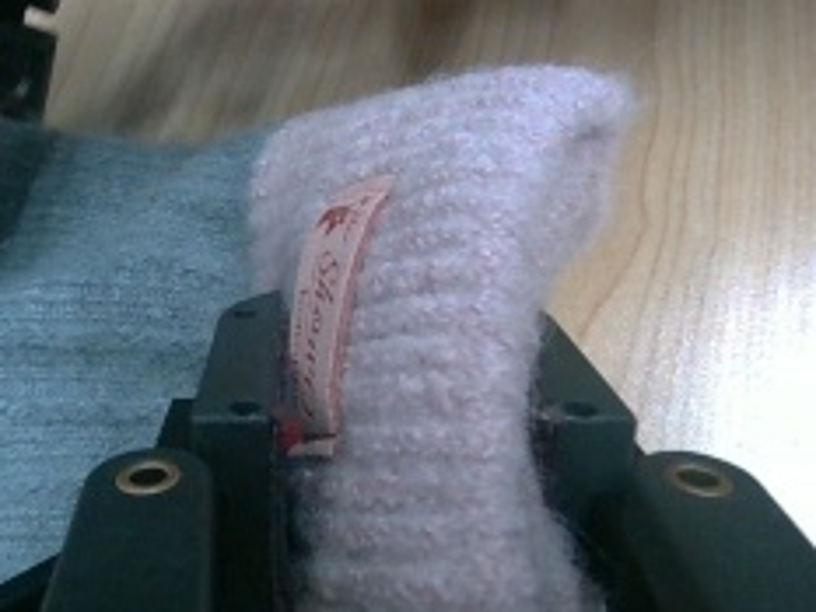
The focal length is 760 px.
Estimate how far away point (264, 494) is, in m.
0.076
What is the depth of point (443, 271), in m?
0.082
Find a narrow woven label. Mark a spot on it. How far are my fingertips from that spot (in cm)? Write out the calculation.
Where the fingertips would meet: at (377, 379), depth: about 11.2 cm
Narrow woven label: at (330, 257), depth: about 9.2 cm
Forward = object depth - fingertip depth = 9.2 - 11.2 = -2.0 cm
Right of the fingertips: about -0.8 cm
Down from the fingertips: about -1.6 cm
Straight-line distance = sqrt(forward^2 + right^2 + down^2) = sqrt((-2.0)^2 + (-0.8)^2 + (-1.6)^2) = 2.7 cm
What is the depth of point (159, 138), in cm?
16.4
